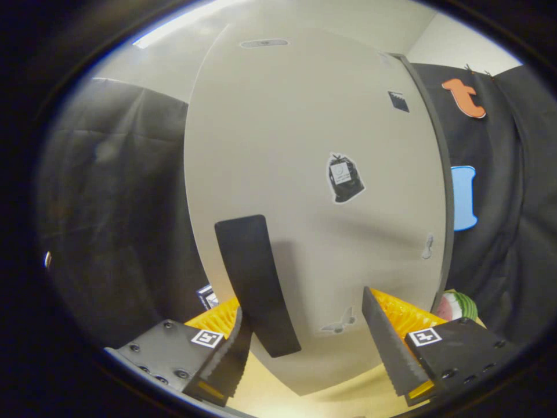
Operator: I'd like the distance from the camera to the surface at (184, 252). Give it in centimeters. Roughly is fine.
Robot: about 84 centimeters
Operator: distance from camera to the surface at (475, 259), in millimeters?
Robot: about 465 millimeters
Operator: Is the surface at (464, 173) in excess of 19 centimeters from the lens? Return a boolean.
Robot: true
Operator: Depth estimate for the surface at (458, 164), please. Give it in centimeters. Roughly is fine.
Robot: about 48 centimeters
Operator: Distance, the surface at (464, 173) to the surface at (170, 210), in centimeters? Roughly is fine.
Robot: about 131 centimeters
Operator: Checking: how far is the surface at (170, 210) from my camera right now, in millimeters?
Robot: about 823 millimeters
